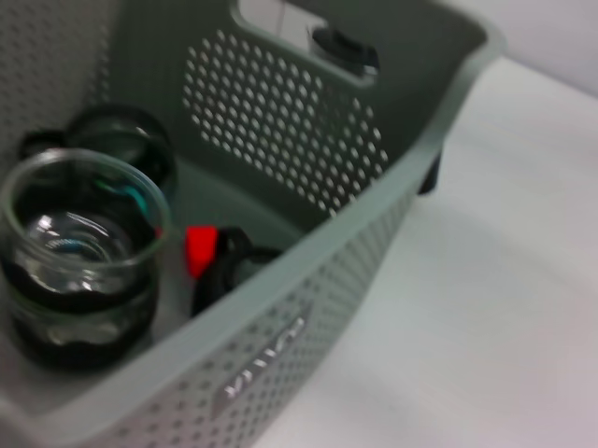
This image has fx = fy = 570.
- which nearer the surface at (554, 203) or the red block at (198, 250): the red block at (198, 250)
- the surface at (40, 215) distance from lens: 284 mm
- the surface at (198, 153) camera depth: 442 mm
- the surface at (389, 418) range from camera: 322 mm
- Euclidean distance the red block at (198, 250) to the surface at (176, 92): 131 mm
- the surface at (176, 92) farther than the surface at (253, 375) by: 211 mm
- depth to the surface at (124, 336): 299 mm
